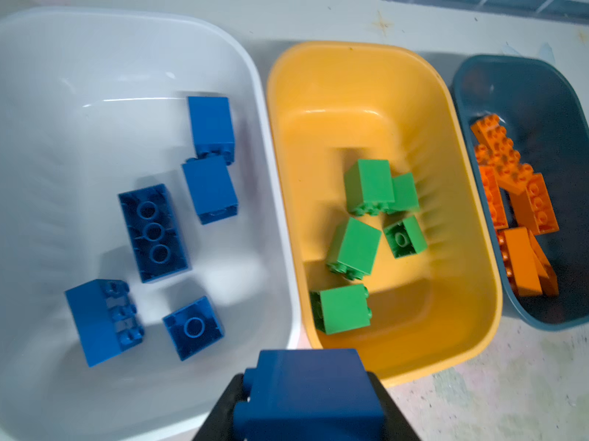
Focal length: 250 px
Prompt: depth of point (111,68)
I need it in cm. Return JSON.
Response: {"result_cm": 20.0}

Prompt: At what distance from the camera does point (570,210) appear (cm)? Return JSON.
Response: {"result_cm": 25.4}

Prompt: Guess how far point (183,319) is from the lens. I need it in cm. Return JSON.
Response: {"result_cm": 17.8}

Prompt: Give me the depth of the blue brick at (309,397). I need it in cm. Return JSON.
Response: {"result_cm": 6.9}

